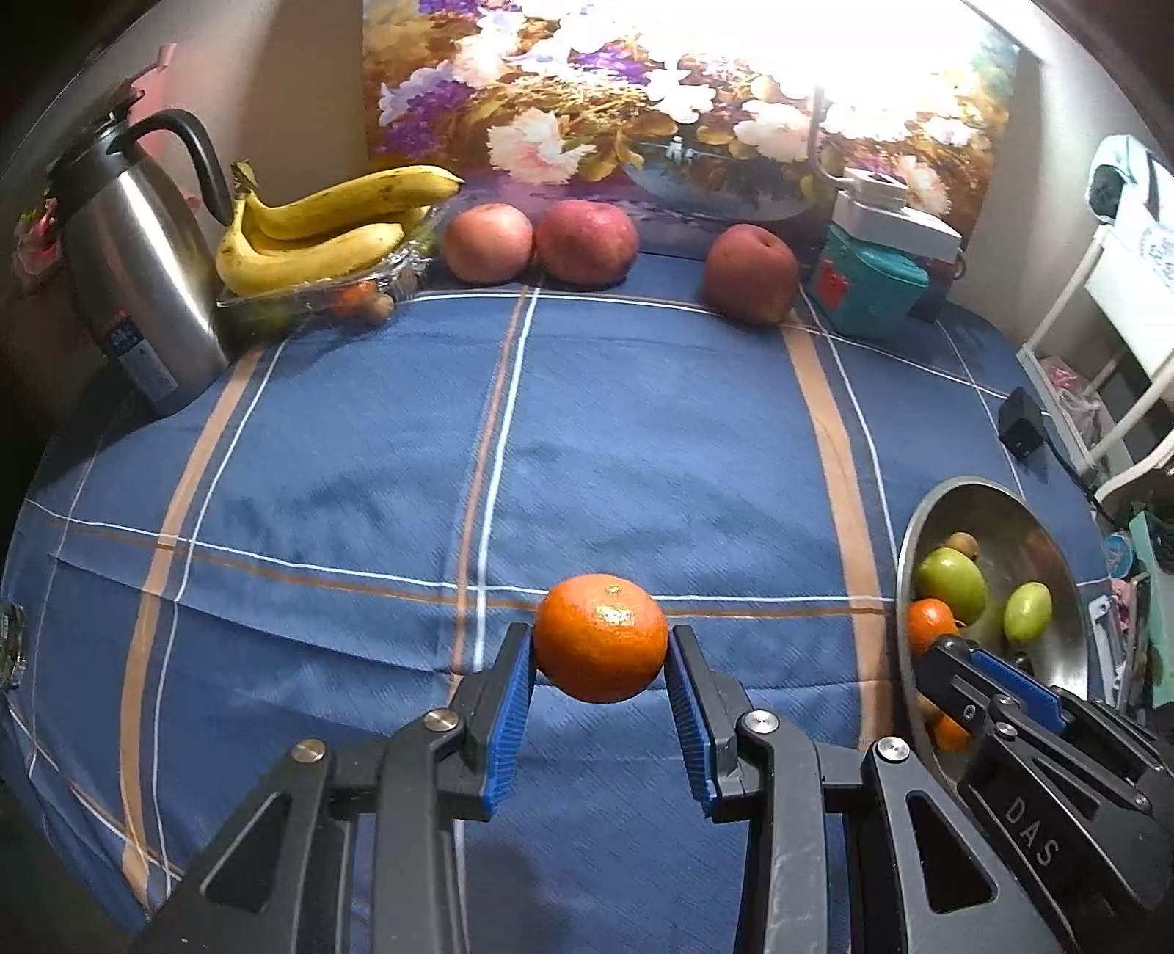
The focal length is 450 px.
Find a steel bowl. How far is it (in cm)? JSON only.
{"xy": [947, 514], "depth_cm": 22.8}
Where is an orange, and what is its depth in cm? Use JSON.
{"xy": [601, 634], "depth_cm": 10.3}
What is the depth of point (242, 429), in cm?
24.5
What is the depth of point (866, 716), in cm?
18.6
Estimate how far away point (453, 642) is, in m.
0.196
